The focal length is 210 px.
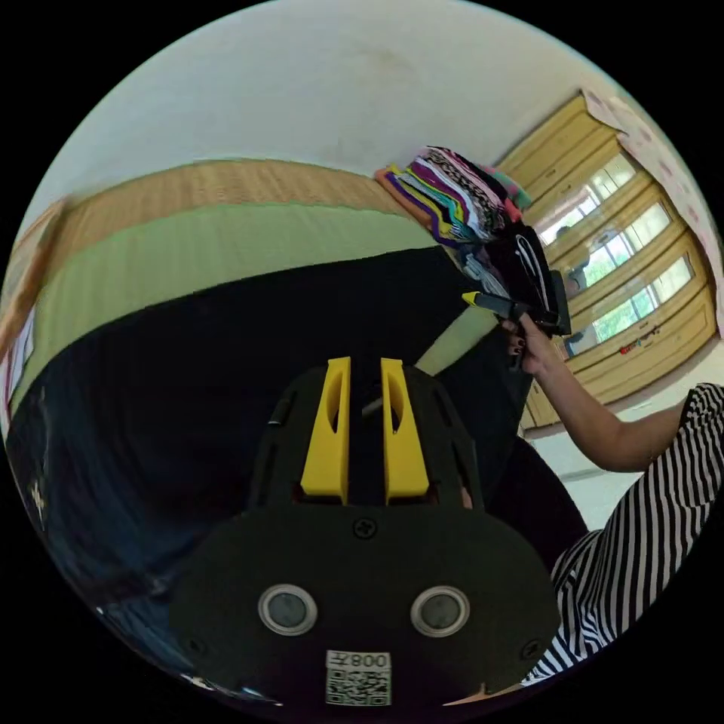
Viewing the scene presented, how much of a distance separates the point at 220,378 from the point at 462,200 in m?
0.960

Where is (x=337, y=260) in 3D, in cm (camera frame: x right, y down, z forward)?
(-5.7, -23.2, 41.3)

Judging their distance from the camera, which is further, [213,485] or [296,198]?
[296,198]

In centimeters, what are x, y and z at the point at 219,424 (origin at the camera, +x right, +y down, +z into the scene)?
(-16.5, 6.3, 20.5)

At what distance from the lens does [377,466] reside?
26.2 centimetres

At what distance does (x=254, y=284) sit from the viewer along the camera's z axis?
29.5cm

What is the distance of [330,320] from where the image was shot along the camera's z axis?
0.336m

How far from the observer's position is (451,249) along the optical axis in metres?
0.816

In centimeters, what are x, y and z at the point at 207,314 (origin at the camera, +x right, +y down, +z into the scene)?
(-21.9, -7.8, 24.1)

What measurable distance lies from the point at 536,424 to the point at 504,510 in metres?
1.702

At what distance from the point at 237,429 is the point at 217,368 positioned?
0.081 metres

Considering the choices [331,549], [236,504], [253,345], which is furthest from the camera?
[253,345]

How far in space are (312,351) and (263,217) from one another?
339mm

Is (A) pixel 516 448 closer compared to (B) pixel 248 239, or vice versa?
(B) pixel 248 239

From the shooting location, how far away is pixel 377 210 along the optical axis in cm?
62.5

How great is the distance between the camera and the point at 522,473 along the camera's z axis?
410 millimetres

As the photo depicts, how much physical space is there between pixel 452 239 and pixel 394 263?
50.6 centimetres

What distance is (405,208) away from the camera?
2.514 feet

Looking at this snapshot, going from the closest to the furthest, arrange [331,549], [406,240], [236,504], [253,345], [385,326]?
[331,549] < [236,504] < [253,345] < [385,326] < [406,240]

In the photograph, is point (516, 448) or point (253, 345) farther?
point (516, 448)

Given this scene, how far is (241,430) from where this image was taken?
21.3 cm

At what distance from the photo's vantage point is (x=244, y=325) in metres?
0.264

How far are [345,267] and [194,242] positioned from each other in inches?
11.88
